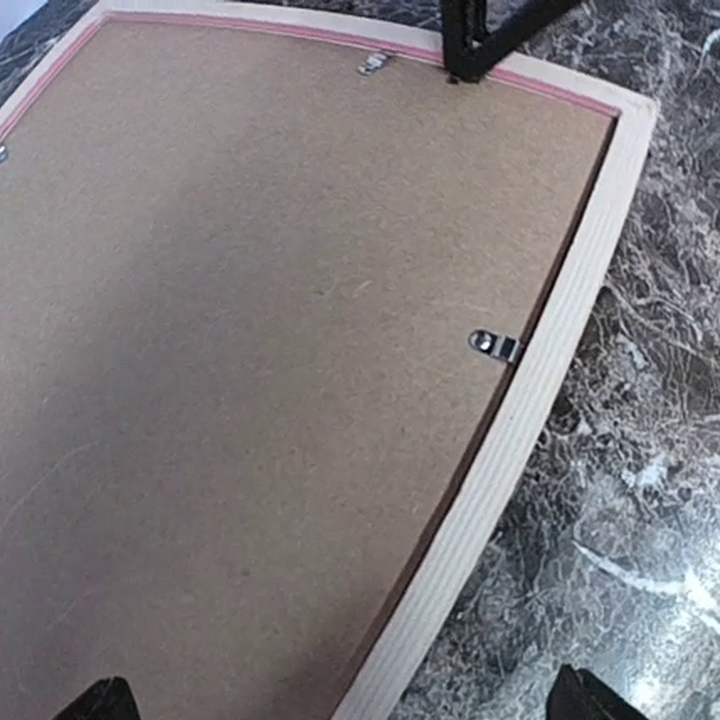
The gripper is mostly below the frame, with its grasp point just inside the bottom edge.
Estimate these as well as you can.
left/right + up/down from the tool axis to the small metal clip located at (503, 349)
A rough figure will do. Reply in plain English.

To point right at the small metal clip located at (503, 349), I need to shift 59mm to the right and 24mm up.

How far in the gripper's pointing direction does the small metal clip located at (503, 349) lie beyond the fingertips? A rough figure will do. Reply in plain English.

Only counting the approach direction, the small metal clip located at (503, 349) is forward of the fingertip plane by 129mm.

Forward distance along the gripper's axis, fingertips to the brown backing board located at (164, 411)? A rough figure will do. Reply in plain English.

Moving straight along its axis, the tool tip reaches the level of the brown backing board located at (164, 411) after 136mm.

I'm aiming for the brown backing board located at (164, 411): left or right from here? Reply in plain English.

With respect to the fingers, the brown backing board located at (164, 411) is located on the left.

